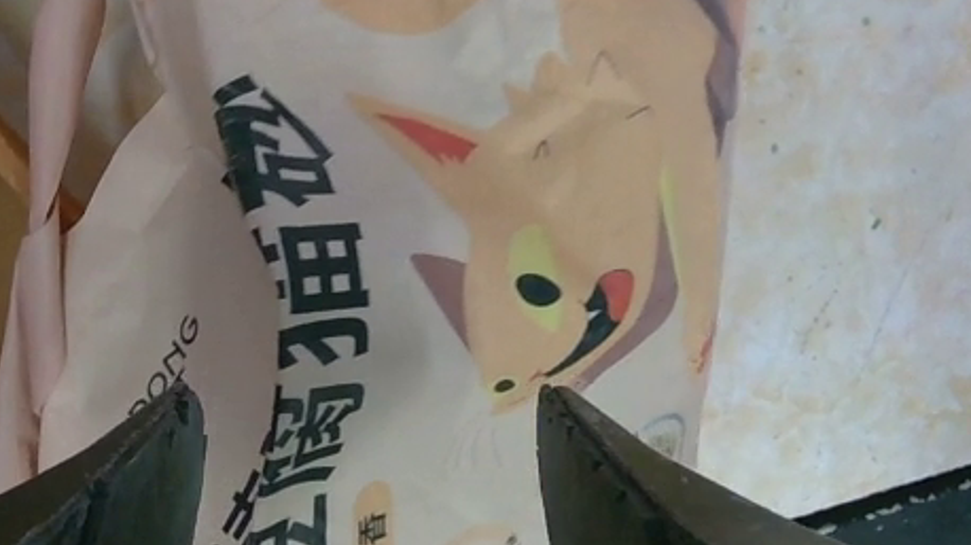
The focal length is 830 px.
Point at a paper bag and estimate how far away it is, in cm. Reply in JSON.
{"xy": [420, 191], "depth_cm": 17.4}
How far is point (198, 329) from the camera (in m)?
0.19
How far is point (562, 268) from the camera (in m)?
0.19
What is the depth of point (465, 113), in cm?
18.9
